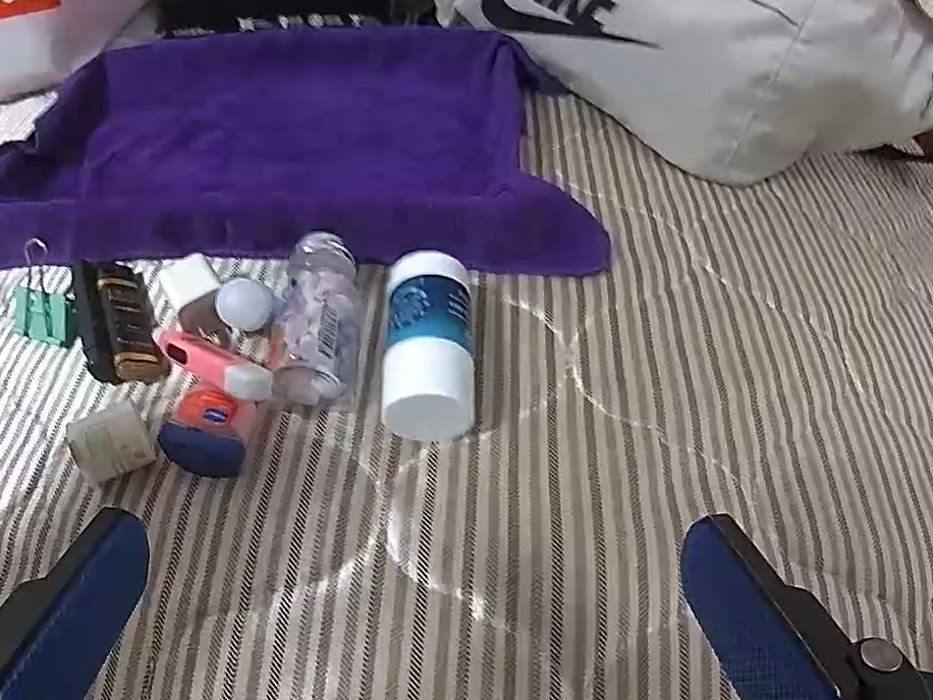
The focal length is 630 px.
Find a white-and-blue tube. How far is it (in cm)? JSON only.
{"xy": [427, 343], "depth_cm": 23.9}
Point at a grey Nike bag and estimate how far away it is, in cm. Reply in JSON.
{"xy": [710, 0], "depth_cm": 28.2}
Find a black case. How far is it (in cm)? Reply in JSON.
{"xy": [119, 321], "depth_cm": 27.9}
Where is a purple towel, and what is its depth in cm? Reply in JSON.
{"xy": [292, 143], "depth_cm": 38.1}
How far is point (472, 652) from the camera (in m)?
0.195
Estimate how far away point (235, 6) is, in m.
0.470
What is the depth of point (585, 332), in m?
0.283
